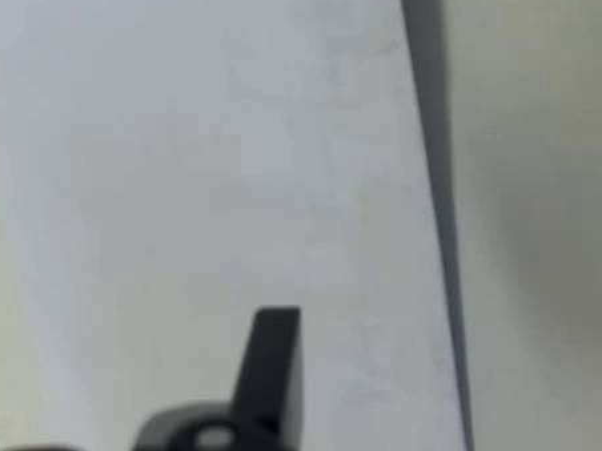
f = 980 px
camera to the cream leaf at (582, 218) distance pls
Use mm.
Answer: about 159 mm
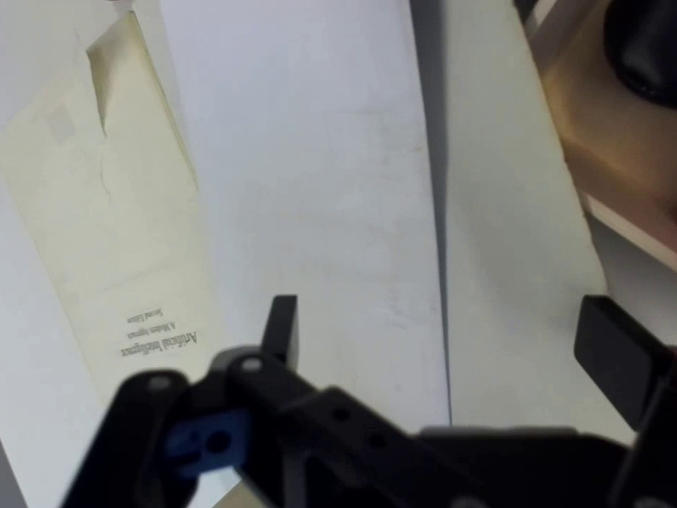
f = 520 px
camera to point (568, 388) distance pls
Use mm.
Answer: about 172 mm
